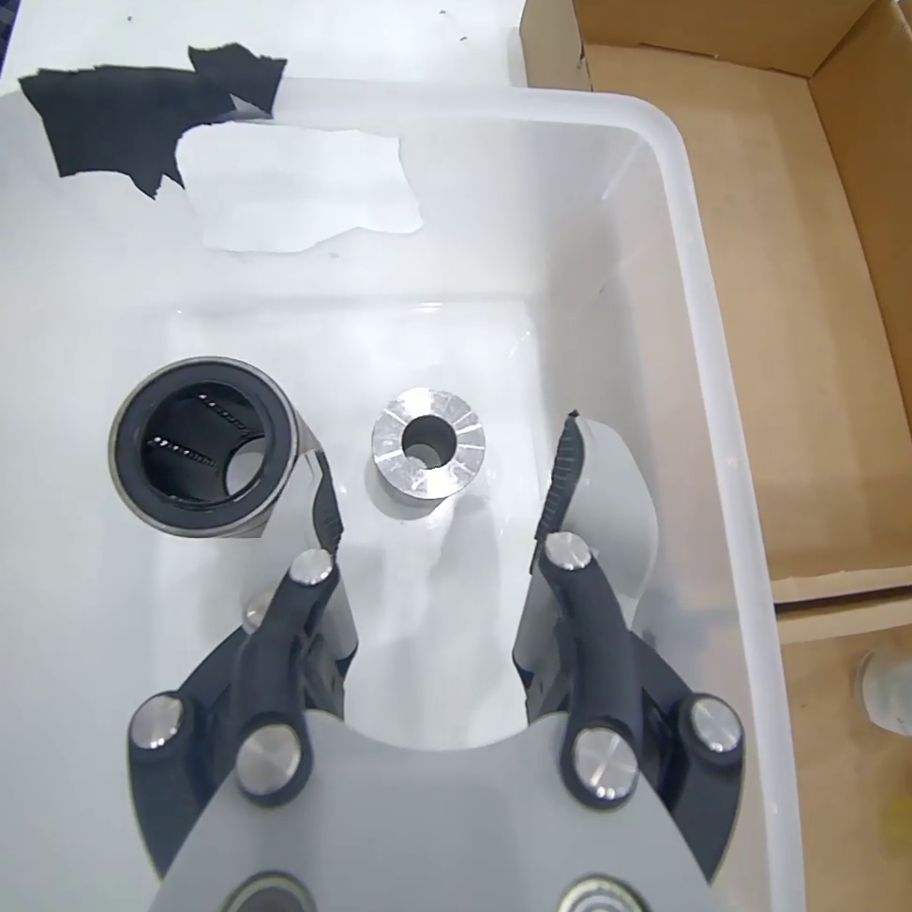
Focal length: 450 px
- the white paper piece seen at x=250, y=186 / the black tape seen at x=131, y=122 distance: 34 mm
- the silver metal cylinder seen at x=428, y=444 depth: 160 mm
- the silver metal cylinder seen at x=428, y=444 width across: 38 mm
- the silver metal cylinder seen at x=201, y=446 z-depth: 157 mm
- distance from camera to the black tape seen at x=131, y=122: 115 mm
